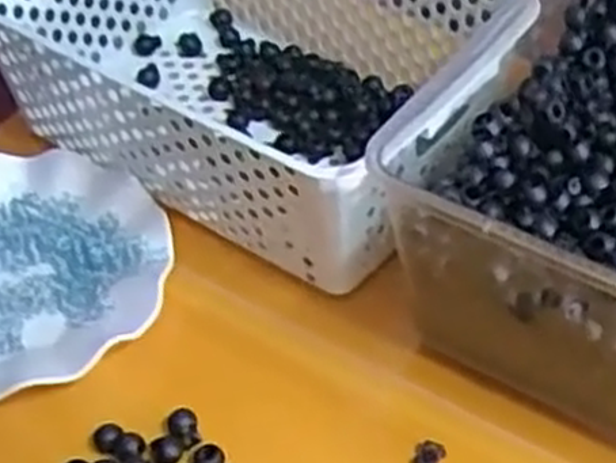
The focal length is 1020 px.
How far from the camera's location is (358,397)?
22.18 inches

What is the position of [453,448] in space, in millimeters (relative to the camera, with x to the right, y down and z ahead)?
(76, 113, 523)

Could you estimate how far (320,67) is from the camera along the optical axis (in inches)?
28.85

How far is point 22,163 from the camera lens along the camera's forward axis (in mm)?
668

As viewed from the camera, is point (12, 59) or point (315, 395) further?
point (12, 59)

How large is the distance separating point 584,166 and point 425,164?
90 millimetres

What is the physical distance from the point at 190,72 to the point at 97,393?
10.50 inches

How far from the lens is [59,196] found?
25.85 inches

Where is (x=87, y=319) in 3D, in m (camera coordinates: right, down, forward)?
(-0.124, 0.051, 0.592)

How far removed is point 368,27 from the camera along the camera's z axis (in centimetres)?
71.3

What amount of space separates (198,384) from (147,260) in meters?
0.078

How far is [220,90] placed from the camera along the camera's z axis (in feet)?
2.363

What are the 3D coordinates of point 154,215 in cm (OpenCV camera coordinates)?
(-9.2, -0.9, 63.0)

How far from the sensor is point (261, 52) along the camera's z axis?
75.8 centimetres

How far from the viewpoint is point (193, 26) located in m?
0.792

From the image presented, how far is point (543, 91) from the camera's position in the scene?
56.7 centimetres

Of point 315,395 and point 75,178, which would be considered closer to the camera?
point 315,395

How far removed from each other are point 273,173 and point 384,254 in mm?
102

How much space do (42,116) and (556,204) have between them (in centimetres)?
33.5

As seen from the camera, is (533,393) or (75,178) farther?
(75,178)

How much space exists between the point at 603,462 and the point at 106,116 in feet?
1.115
